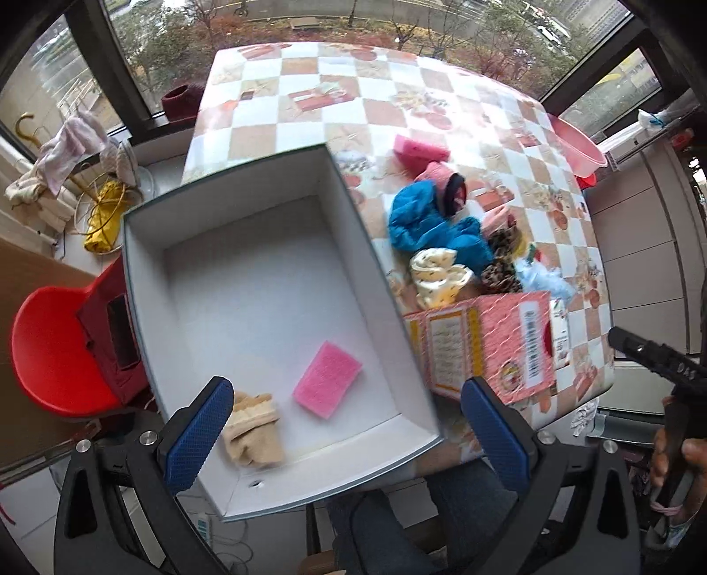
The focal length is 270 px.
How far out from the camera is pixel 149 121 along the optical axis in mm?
628

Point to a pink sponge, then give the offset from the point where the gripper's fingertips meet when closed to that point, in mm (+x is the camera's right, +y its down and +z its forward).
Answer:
[327, 385], offset (-19, 48, 132)

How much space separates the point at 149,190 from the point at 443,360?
3.678ft

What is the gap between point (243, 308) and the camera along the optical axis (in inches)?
10.74

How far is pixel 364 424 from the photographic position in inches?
10.86

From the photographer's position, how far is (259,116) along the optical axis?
309 millimetres

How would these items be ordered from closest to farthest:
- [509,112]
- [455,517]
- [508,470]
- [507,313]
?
[508,470]
[507,313]
[455,517]
[509,112]

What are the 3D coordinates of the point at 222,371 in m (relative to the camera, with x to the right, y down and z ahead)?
(-0.130, 0.073, 0.259)

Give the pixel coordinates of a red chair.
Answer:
(49, 354)

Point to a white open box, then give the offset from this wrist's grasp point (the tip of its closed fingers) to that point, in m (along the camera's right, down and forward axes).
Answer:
[146, 248], offset (-0.201, -0.089, 0.085)

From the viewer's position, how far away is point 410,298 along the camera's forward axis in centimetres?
30.9

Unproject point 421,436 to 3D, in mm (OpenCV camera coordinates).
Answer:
(67, 119, 214)

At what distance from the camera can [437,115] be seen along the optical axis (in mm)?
364

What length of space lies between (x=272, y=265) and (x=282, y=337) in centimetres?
7.8

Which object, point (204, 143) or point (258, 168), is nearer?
point (258, 168)

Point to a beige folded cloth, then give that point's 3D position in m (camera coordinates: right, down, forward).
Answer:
[254, 427], at (-0.084, 0.115, 0.220)

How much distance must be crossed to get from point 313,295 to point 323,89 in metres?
0.332

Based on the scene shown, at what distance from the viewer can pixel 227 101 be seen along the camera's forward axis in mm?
305

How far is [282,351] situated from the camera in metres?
0.272

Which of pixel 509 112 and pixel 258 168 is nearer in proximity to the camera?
pixel 258 168

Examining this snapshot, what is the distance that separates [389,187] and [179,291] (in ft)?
0.934
